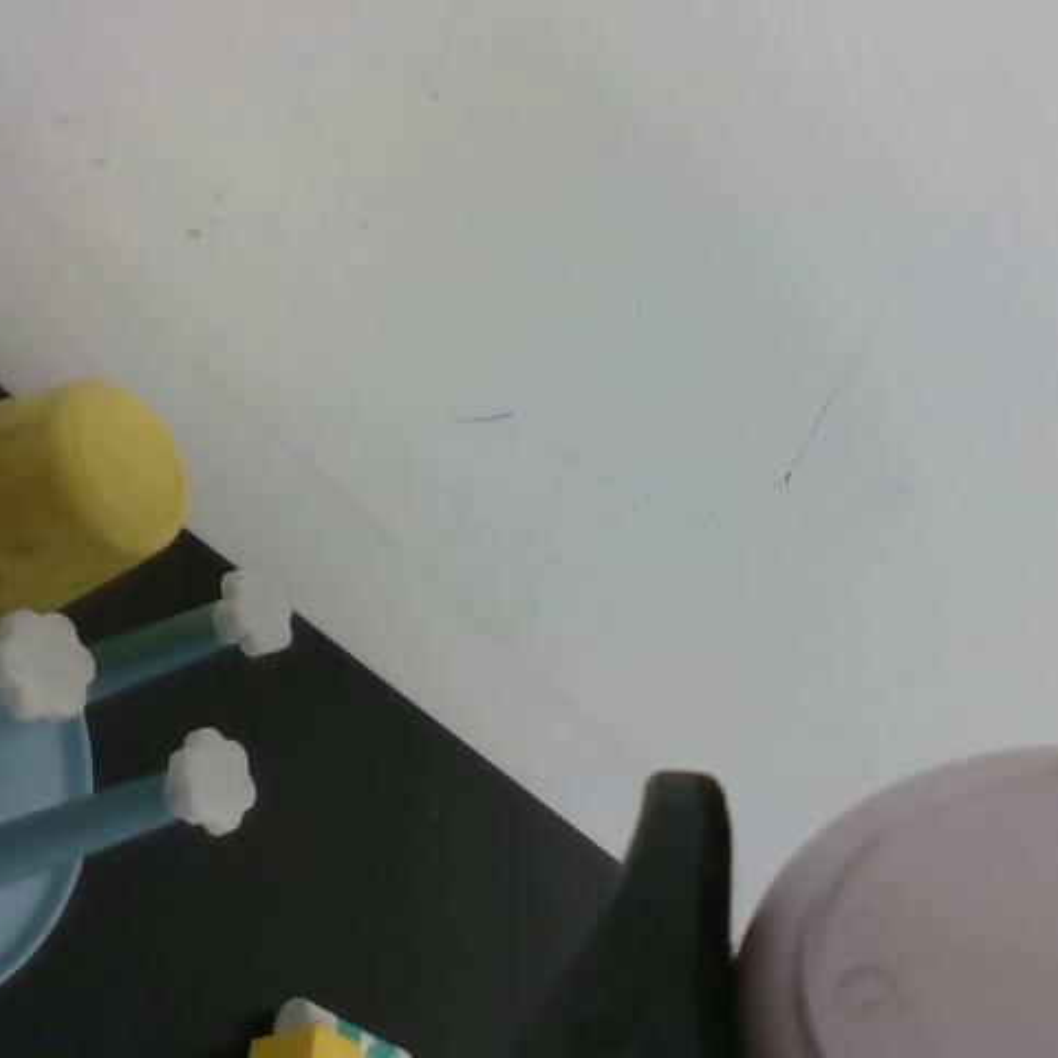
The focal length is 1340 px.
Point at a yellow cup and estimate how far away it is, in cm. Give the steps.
Pixel: (56, 486)
Edge pixels: (10, 400), (67, 600)
Size in the image = sqrt((67 - 10)^2 + (600 - 400)^2) = 208 px
Physical size ≈ 6.4 cm
Depth = focal length * physical size / size in the image = 1340 * 6.4 / 208 = 41.2 cm
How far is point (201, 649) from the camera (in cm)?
46.3
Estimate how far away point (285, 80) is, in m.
0.472
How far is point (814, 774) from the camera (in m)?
0.832
